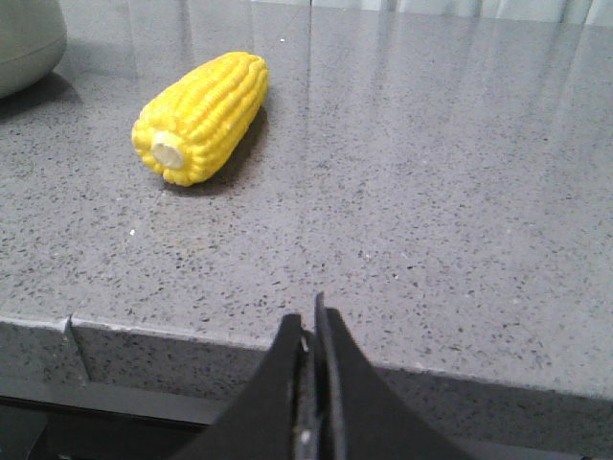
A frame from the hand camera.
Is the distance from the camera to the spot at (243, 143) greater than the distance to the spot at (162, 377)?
Yes
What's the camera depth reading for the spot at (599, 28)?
0.654 m
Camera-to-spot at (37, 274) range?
0.207 m
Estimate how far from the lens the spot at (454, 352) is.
0.181 m
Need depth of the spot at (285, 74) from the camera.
0.440 m
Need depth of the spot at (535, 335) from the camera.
0.190 m
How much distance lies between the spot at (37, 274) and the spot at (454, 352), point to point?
0.177 m
